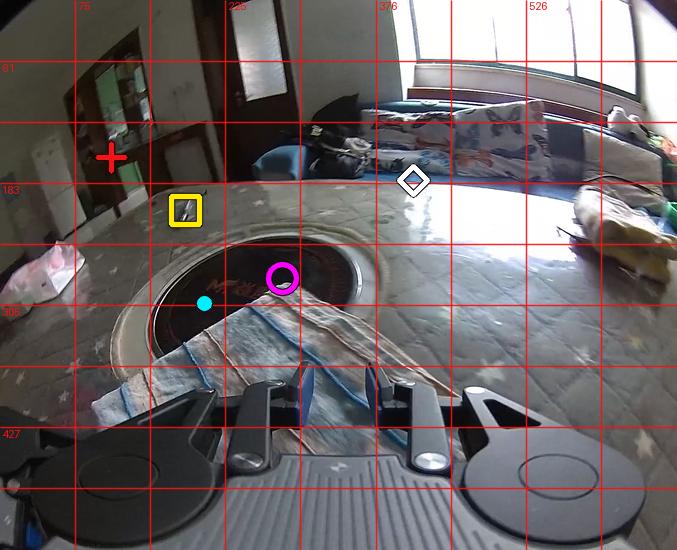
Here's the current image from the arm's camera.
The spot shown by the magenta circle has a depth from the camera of 33.9 centimeters.
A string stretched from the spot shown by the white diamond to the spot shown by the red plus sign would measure 249.0 centimeters.
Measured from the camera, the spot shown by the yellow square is 55.2 centimeters away.
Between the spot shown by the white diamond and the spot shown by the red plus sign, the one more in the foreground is the spot shown by the white diamond.
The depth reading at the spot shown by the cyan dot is 32.0 centimeters.
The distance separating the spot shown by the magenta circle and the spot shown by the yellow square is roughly 35.1 centimeters.
